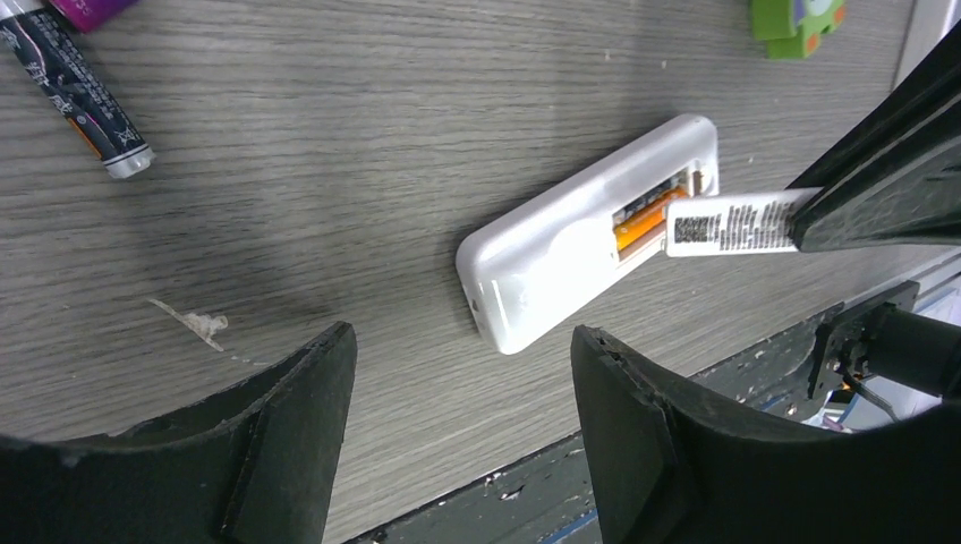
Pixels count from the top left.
**Question:** How far should you strafe to line up with the orange battery near x=645, y=220? I need it in cm.
**Answer:** Close to 6.9 centimeters right.

**Question:** How far must the end effector move forward until its tips are level with the purple battery near x=85, y=22? I need it in cm.
**Answer:** About 2.0 centimeters along the axis.

**Question:** Does the purple battery near x=85, y=22 sit on the left-hand side of the gripper in this picture?
**Answer:** Yes

**Question:** How much further along its pointing direction must the tool tip go to reach the level of the orange battery near x=645, y=220? I need it in cm.
**Answer:** 6.0 centimeters from the fingertips.

